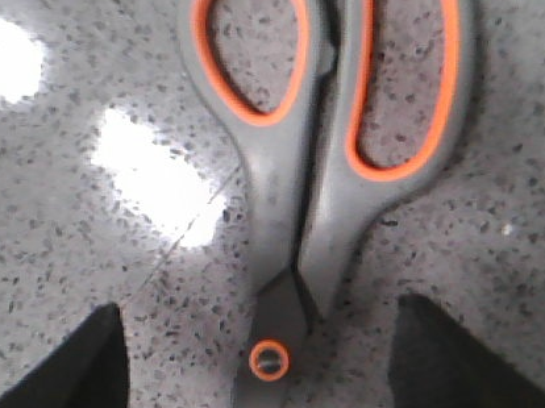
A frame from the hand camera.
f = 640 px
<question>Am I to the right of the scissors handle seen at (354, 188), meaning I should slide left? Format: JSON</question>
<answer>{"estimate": false}</answer>
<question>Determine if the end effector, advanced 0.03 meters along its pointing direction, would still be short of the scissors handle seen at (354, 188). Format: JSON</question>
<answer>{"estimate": true}</answer>
